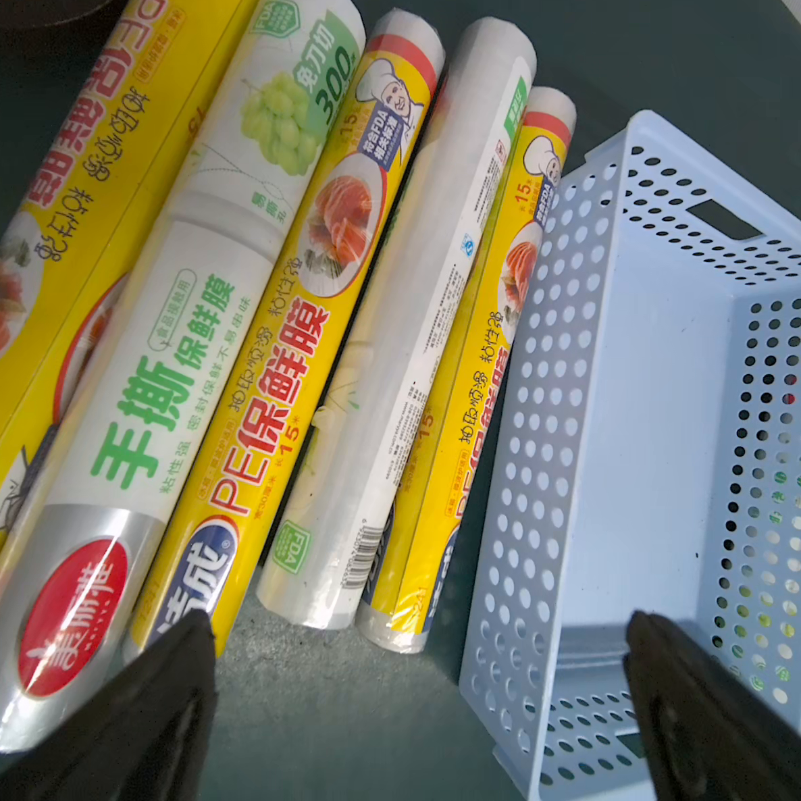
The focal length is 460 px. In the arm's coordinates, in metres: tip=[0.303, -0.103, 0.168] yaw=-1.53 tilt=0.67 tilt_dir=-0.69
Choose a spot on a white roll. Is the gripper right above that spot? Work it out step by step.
White roll: pixel (364, 422)
Where the gripper would land: (297, 506)
Offset right in the image ~ 0.028 m
Offset up in the image ~ 0.036 m
Image right, in the arm's axes = (cos(yaw), sin(yaw)) = (cos(-1.53), sin(-1.53)) = (0.041, -0.999)
Image up, in the arm's axes = (-sin(yaw), cos(yaw)) = (0.999, 0.041)
Move = offset right * image right + offset up * image up = 0.028 * (0.041, -0.999) + 0.036 * (0.999, 0.041) = (0.037, -0.026) m
New position = tip + move = (0.303, -0.103) + (0.037, -0.026) = (0.340, -0.129) m
Distance to move = sqrt(0.037**2 + (-0.026)**2) = 0.045 m
Lined up (within 0.02 m)? 0.045 >= 0.02, so no
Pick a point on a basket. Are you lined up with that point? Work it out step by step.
Basket: pixel (661, 492)
Where the gripper would land: (297, 506)
Offset right in the image ~ 0.295 m
Offset up in the image ~ -0.029 m, after correcting for the viewing angle (in raw pixels, the point is above the landing spot)
Image right, in the arm's axes = (cos(yaw), sin(yaw)) = (cos(-1.53), sin(-1.53)) = (0.041, -0.999)
Image up, in the arm's axes = (-sin(yaw), cos(yaw)) = (0.999, 0.041)
Move = offset right * image right + offset up * image up = 0.295 * (0.041, -0.999) + (-0.029) * (0.999, 0.041) = (-0.017, -0.296) m
New position = tip + move = (0.303, -0.103) + (-0.017, -0.296) = (0.286, -0.399) m
Distance to move = sqrt((-0.017)**2 + (-0.296)**2) = 0.296 m
Lined up (within 0.02 m)? 0.296 >= 0.02, so no
